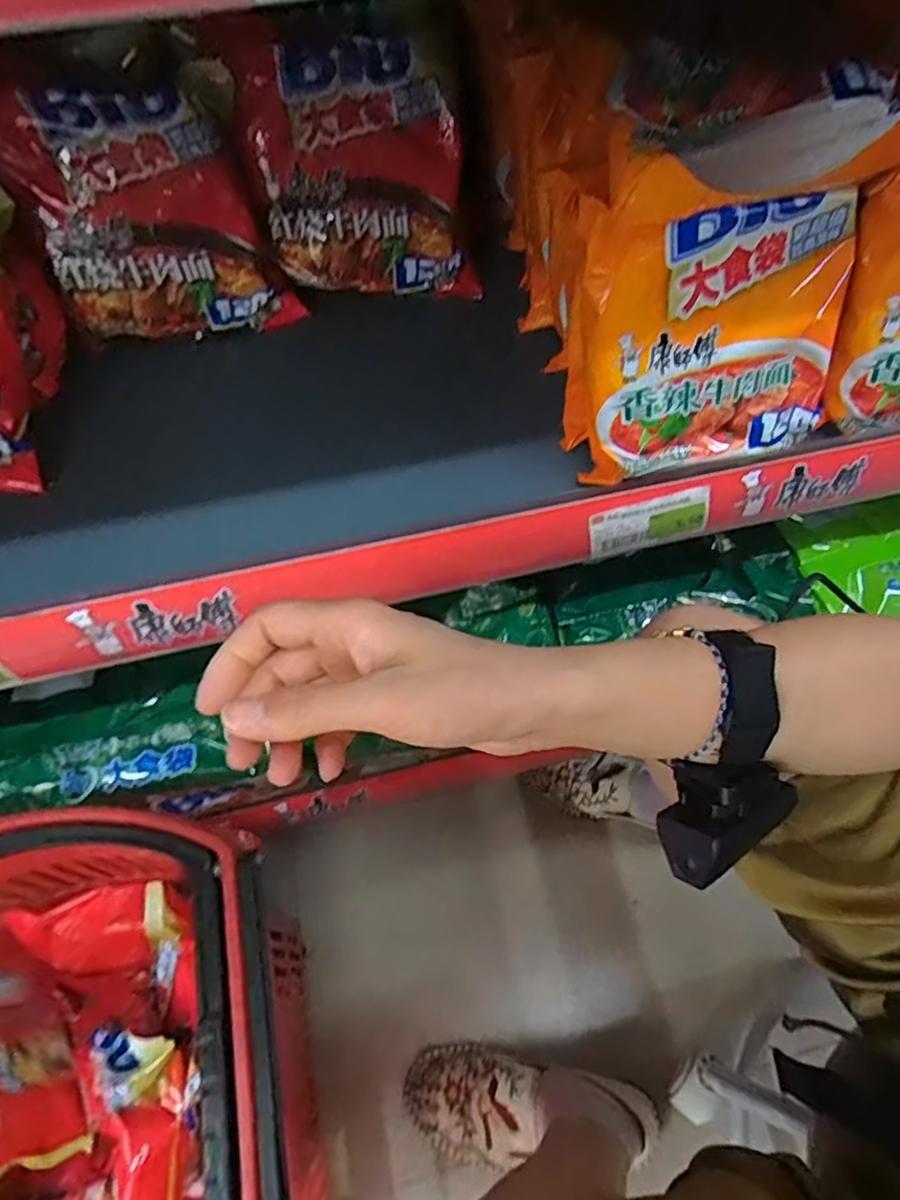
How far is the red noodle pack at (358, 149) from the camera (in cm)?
43.1
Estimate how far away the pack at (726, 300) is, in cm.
37.3
